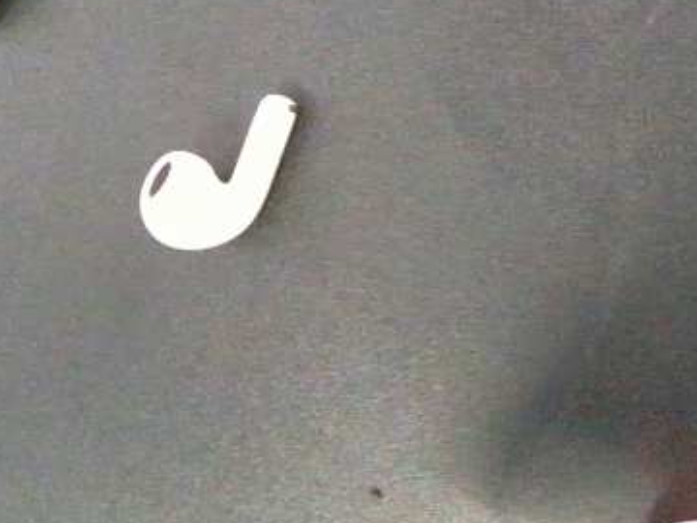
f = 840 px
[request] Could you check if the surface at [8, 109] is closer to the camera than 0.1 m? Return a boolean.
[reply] false
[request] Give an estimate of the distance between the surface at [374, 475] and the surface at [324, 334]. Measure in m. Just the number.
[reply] 0.025
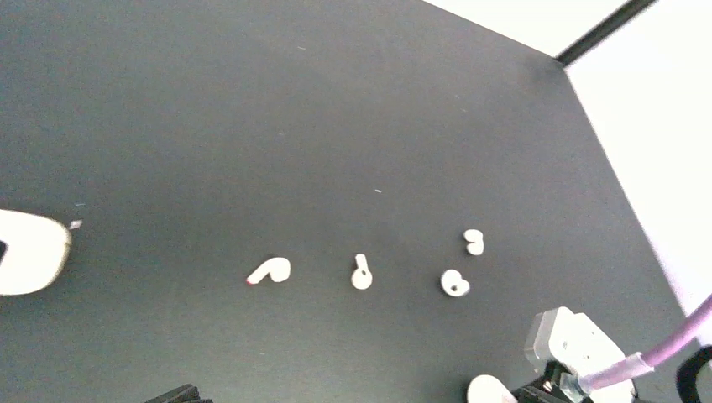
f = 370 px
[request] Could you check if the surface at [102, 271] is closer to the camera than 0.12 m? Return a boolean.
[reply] false
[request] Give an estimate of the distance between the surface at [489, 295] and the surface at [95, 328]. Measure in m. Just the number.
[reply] 0.349
